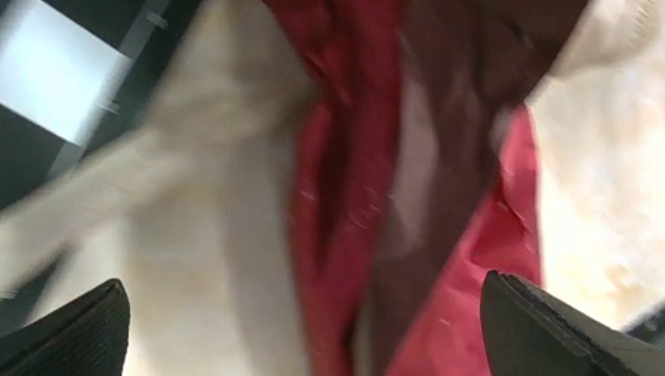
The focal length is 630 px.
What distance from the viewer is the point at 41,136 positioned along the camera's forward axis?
200mm

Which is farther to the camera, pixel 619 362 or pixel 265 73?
pixel 265 73

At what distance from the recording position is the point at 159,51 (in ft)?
0.727

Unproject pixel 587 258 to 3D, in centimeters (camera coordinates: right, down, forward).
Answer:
(16.5, 4.6, 40.9)

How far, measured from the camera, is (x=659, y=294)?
0.463 m

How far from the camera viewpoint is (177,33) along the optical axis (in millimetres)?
225

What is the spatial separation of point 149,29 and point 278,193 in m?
0.090

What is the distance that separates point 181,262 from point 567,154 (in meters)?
0.254

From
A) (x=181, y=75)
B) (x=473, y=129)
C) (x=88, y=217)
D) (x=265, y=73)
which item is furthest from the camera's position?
(x=265, y=73)

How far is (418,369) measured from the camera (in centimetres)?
26.4

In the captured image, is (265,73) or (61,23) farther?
(265,73)

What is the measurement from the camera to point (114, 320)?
132mm

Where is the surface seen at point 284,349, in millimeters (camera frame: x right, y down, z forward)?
(-22, 74, 282)

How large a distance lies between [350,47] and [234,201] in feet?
0.263

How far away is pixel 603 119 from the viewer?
41.1cm

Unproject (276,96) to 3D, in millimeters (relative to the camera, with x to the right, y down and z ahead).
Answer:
(-24, -39, 267)

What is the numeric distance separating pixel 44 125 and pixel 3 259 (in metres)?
0.045

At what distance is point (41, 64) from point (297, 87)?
4.15 inches

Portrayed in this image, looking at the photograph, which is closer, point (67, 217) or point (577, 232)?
point (67, 217)

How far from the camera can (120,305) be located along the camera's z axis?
0.451 ft

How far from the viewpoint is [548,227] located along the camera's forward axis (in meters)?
0.386

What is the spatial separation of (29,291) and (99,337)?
0.312 feet

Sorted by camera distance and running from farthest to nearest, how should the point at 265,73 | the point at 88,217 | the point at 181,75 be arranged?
the point at 265,73, the point at 181,75, the point at 88,217
